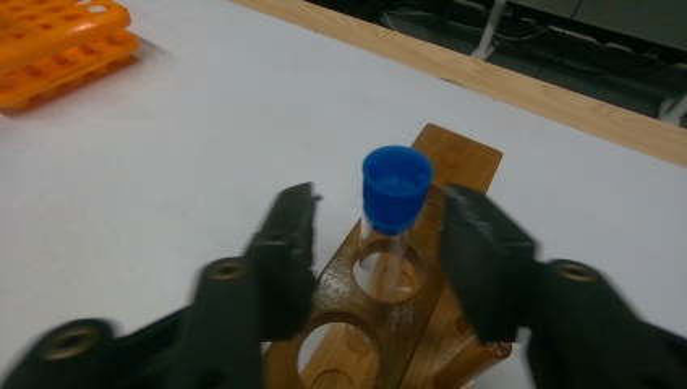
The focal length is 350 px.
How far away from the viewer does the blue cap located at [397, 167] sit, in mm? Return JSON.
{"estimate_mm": 72}
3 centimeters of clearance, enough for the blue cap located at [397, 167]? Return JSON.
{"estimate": true}
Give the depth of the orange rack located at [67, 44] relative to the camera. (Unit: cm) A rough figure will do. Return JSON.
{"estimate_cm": 27}
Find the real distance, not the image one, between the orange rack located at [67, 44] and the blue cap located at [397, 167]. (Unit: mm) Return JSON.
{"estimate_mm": 317}
